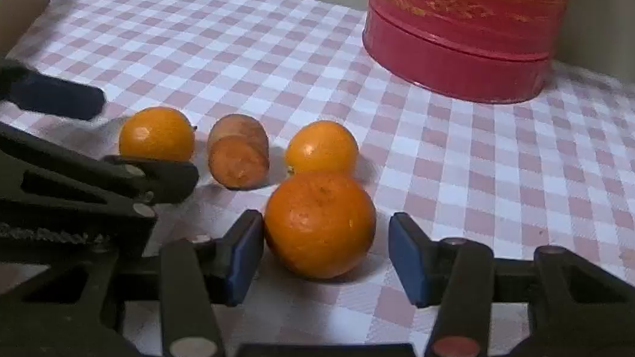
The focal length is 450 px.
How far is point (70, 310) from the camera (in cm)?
6.0
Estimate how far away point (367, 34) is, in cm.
34.1
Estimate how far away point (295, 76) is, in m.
0.295
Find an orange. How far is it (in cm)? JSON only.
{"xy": [318, 216], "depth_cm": 13.4}
